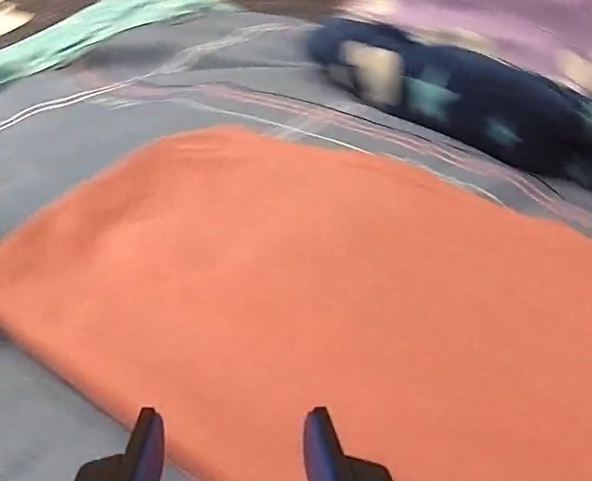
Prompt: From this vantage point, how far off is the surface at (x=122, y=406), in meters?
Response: 0.183 m

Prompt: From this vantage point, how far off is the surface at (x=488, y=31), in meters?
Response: 0.920 m

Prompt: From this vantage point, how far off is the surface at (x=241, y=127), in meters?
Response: 0.437 m

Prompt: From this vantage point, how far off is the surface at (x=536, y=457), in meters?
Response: 0.182 m

